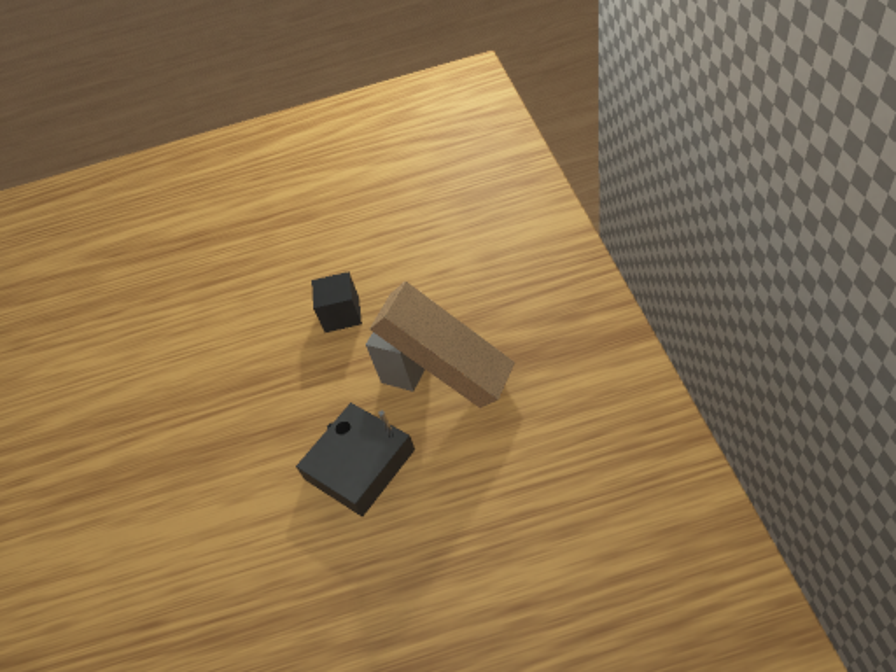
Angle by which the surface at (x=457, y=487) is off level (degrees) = 0°
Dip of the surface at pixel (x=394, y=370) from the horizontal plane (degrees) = 90°
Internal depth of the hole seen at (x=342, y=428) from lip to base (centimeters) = 1.9 cm
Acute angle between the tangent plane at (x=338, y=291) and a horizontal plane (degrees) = 1°
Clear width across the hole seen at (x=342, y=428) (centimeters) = 1.5 cm
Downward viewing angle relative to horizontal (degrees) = 50°
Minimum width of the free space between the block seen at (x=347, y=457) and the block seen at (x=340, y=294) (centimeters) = 12.0 cm
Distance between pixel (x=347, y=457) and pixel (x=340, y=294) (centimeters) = 19.2 cm
